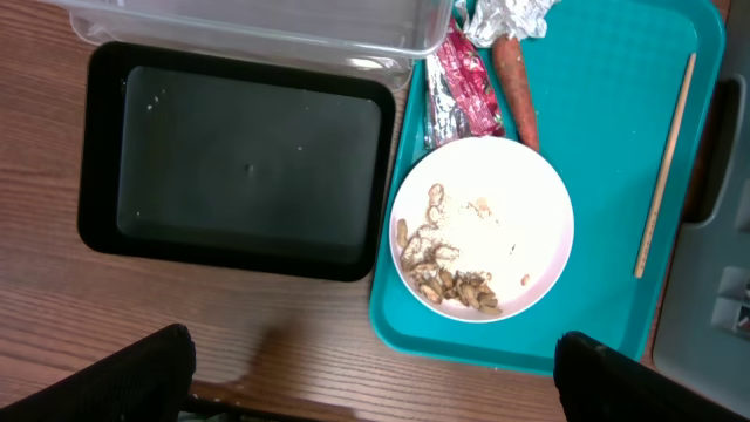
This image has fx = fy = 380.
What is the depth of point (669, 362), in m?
0.406
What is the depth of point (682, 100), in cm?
39.3
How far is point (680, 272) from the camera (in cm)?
40.7
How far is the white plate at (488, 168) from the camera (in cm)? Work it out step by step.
Actual span: about 18.4 cm
Edge pixels: (481, 138), (481, 321)
Span in pixels = 321 - 138 = 183 px
Distance = focal length * actual span / span in pixels = 380 * 18.4 / 183 = 38.2 cm
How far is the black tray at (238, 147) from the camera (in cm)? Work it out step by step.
Actual span: about 27.7 cm
Edge pixels: (84, 144), (385, 181)
Span in pixels = sqrt((385 - 84)^2 + (181 - 144)^2) = 303 px
Distance = focal length * actual span / span in pixels = 380 * 27.7 / 303 = 34.7 cm
